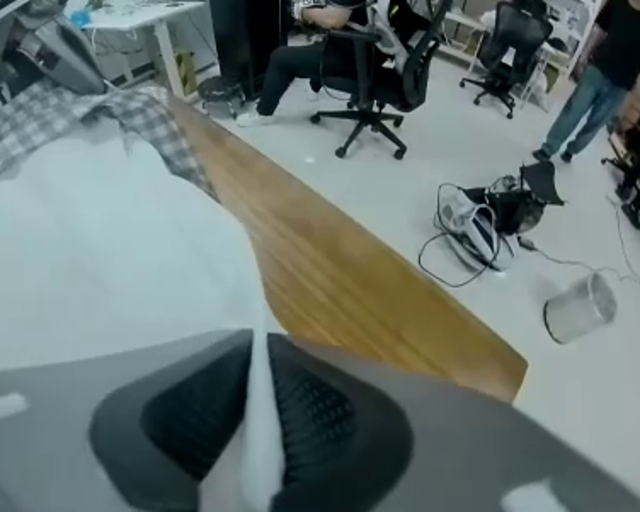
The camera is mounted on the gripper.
How much distance lies between the surface at (x=278, y=131) and the surface at (x=434, y=114), point to point? roughly 1.24 metres
Estimate depth: the surface at (x=278, y=131). roughly 1.50 metres
Distance of the surface at (x=227, y=203) from the lens? roughly 0.36 metres
The surface at (x=280, y=60) or the surface at (x=363, y=147), which one's closer? the surface at (x=280, y=60)
